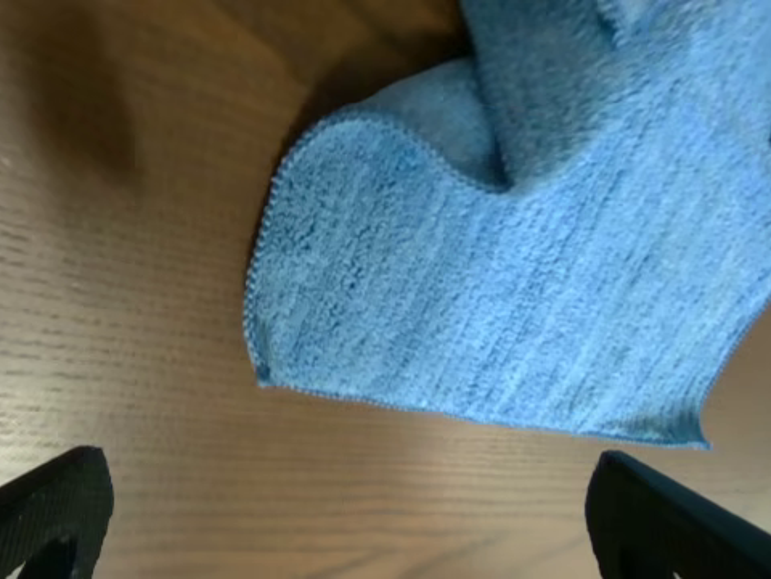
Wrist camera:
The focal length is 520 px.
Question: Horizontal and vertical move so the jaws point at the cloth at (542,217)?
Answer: right: 0.076 m; up: 0.009 m

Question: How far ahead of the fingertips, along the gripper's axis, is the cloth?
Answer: 0.121 m

